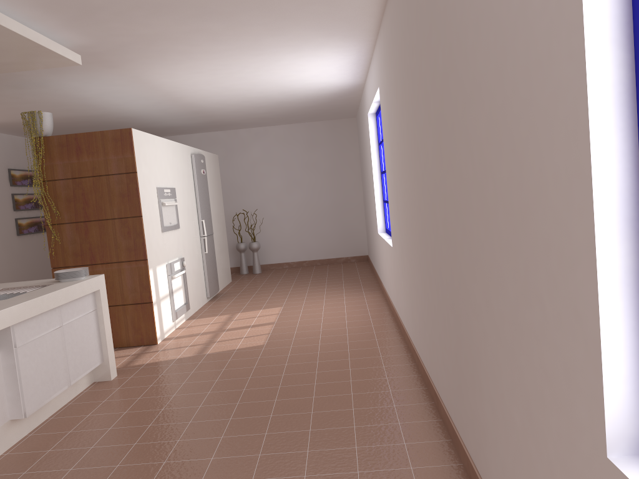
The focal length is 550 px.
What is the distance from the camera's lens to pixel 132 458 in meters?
2.82

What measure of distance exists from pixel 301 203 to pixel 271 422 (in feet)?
22.3

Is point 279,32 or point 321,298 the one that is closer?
point 279,32

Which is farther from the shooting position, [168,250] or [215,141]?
[215,141]

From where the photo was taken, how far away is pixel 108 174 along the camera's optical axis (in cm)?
504

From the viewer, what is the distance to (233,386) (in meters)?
3.78

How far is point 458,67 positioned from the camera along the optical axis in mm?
1914

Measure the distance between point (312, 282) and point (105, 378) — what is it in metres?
4.04

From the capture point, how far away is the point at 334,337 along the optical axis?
4.80 m

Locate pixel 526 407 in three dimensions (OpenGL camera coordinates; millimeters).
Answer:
(560, -454, -1494)

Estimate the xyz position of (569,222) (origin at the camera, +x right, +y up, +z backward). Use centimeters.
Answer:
(50, 3, -111)

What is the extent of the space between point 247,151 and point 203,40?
17.9ft

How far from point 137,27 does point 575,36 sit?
3.44 meters

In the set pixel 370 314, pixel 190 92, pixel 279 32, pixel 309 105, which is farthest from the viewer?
pixel 309 105

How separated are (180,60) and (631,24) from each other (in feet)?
14.1

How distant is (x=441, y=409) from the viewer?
2925 millimetres

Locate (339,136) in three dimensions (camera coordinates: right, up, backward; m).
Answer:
(0.35, 1.79, -9.59)

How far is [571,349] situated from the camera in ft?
3.79

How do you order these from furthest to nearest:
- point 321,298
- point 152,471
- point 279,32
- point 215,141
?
point 215,141 → point 321,298 → point 279,32 → point 152,471

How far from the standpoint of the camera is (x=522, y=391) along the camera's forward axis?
4.99ft

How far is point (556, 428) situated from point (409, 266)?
2604 mm

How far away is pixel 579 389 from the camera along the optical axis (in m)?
1.13

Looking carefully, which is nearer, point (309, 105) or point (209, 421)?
point (209, 421)
